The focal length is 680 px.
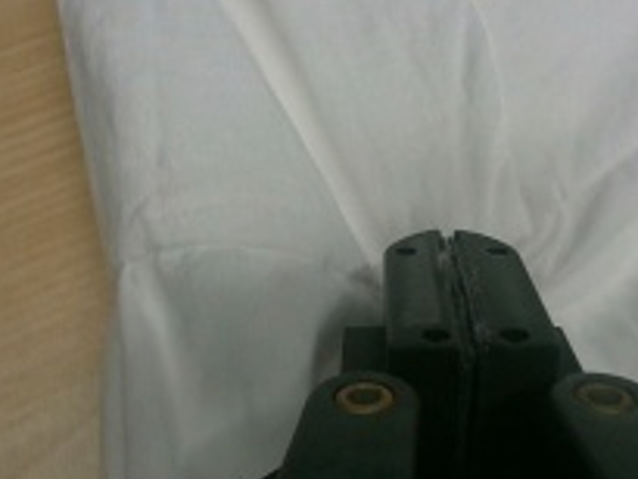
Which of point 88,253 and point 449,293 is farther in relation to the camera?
point 88,253

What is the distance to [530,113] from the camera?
14.0cm

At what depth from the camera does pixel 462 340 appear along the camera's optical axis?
0.081 m

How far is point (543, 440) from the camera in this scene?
0.241ft

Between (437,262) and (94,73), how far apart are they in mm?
90

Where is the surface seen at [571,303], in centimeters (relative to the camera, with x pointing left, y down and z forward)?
(-4.5, 1.1, 11.6)

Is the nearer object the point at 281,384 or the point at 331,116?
the point at 281,384

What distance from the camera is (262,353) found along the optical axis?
0.105 m

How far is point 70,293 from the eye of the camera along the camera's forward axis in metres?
0.128

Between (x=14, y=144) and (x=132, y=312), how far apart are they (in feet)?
0.208

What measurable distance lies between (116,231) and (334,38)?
0.224ft

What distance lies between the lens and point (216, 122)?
0.137 meters

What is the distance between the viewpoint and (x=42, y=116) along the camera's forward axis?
152mm

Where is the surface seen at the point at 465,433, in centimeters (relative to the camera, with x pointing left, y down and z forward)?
(-1.8, 2.4, 8.1)

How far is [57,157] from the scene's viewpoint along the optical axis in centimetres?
14.4

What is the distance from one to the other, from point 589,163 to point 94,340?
0.322 ft

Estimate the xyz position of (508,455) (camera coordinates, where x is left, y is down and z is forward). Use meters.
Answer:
(-0.024, 0.027, 0.081)

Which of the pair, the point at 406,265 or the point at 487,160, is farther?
the point at 487,160

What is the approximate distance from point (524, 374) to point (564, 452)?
0.012 m

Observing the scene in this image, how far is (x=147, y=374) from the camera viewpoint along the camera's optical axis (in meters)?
0.101
